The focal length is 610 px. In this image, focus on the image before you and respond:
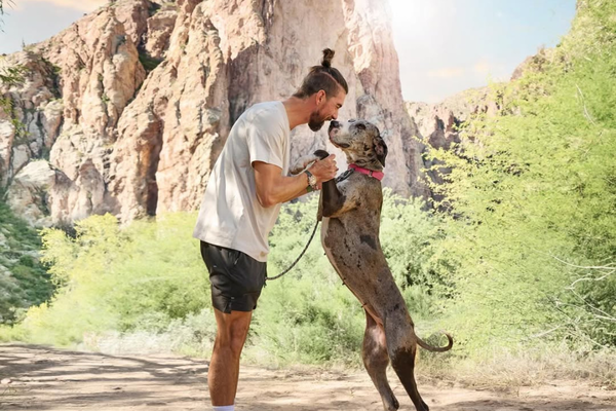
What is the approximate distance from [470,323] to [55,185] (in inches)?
2307

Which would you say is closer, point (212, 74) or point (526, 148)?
point (526, 148)

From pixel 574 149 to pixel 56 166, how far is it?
61.5 metres

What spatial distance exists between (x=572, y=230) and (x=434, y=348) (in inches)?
189

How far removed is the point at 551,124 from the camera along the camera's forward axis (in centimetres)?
871

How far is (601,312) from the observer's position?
7527 mm

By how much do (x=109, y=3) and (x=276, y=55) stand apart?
3031 cm

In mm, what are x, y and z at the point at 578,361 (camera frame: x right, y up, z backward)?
(3157, -1815, -7086)

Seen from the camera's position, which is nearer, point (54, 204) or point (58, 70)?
point (54, 204)

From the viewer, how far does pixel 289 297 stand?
10484 mm

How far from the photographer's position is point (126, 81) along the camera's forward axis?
61562 mm

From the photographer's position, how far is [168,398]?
20.0 ft

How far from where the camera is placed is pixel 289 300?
34.2ft

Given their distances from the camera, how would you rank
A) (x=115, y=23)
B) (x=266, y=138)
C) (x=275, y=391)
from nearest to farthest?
(x=266, y=138)
(x=275, y=391)
(x=115, y=23)

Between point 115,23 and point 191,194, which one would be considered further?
point 115,23

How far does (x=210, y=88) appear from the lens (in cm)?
5131

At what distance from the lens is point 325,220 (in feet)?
12.3

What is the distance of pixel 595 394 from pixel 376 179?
3.47 meters

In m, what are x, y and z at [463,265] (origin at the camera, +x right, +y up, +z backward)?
(2.57, -0.99, -10.04)

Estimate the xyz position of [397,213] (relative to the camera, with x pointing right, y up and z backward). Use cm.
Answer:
(201, -17, -1359)

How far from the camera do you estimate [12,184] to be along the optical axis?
204 ft

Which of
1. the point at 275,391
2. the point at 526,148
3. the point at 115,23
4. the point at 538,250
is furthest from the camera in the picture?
the point at 115,23

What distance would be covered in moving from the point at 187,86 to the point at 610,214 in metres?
48.7
